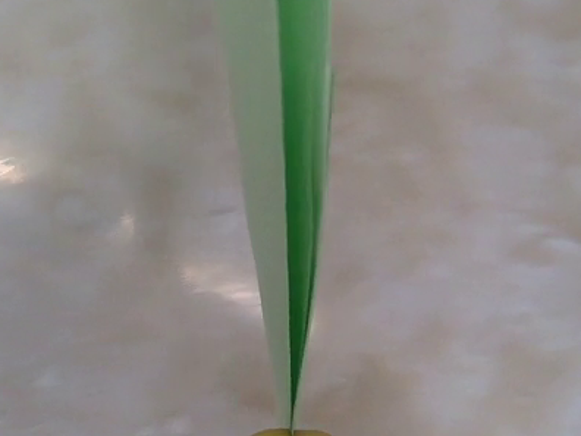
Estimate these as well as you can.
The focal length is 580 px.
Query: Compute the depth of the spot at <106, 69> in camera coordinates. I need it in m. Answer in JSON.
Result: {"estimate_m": 0.187}
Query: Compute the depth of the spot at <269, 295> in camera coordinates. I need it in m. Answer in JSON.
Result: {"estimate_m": 0.211}
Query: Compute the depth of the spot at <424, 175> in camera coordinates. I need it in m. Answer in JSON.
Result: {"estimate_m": 0.230}
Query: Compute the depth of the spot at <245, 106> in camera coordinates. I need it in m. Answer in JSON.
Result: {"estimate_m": 0.213}
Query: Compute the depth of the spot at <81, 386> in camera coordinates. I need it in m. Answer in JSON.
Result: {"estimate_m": 0.187}
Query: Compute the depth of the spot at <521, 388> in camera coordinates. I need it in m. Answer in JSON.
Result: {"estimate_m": 0.251}
